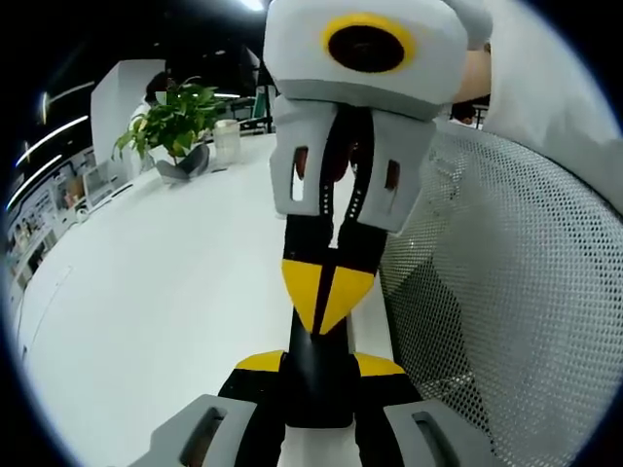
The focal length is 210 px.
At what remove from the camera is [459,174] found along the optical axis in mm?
158

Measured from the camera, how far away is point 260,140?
0.965 meters

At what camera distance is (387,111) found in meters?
0.077

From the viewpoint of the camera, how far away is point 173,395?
0.293 ft

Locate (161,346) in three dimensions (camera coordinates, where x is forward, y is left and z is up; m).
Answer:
(0.118, 0.134, -0.079)

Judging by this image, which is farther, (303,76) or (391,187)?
(391,187)

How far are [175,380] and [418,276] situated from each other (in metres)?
0.226

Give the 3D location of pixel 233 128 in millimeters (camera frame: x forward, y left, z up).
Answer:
(462, 250, 344)

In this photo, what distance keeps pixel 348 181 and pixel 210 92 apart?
53.0 centimetres

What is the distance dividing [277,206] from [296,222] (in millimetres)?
12

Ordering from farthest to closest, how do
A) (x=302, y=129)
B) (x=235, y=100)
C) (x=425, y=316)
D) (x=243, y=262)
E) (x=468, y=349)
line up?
(x=235, y=100) > (x=243, y=262) > (x=425, y=316) > (x=468, y=349) > (x=302, y=129)

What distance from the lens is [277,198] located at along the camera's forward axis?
93mm

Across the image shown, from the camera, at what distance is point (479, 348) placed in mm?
107

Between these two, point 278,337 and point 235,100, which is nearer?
point 278,337

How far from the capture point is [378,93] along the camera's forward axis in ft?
0.208

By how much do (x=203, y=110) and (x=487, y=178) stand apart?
2.224 ft

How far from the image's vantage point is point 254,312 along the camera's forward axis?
0.509ft
